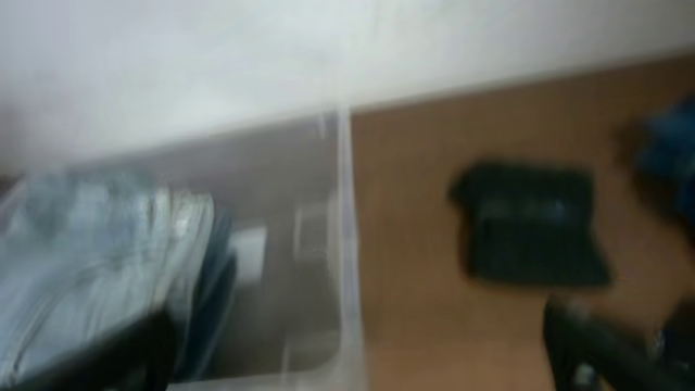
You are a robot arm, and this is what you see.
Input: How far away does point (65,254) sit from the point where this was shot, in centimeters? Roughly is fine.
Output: Close to 33 cm.
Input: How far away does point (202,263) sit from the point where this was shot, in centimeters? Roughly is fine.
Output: Close to 34 cm.
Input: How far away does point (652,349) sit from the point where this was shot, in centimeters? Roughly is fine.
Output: Close to 27 cm.
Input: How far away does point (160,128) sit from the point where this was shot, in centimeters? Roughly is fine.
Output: Close to 66 cm.
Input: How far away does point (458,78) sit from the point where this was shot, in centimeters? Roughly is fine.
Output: Close to 59 cm.
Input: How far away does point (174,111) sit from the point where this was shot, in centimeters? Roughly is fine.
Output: Close to 63 cm.
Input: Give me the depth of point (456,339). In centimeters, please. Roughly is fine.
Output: Looks like 31 cm.
